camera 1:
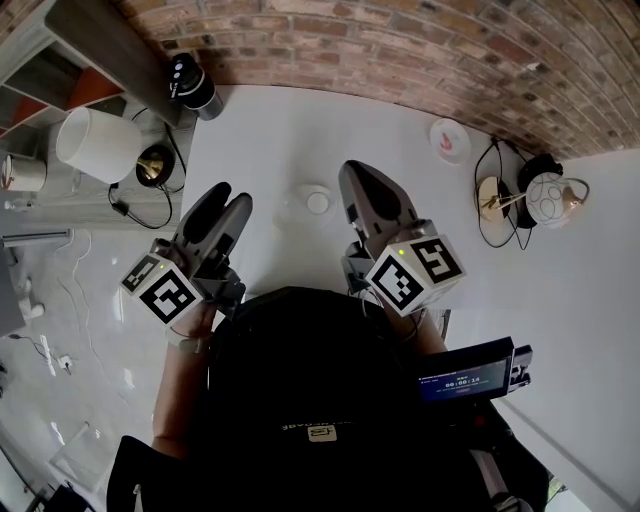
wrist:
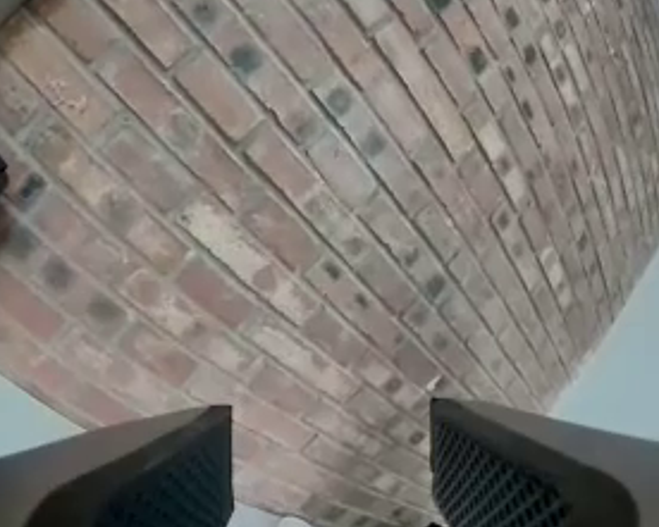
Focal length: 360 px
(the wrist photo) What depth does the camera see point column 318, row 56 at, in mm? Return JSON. {"estimate_mm": 407}
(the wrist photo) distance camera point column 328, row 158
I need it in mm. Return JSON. {"estimate_mm": 455}
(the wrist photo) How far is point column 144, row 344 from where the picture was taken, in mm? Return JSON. {"estimate_mm": 439}
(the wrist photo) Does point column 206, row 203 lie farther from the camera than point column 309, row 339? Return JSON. {"estimate": false}
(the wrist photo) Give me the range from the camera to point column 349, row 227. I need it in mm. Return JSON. {"estimate_mm": 499}
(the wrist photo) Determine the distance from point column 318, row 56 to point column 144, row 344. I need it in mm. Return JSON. {"estimate_mm": 434}
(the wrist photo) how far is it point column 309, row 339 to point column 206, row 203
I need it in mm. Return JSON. {"estimate_mm": 248}
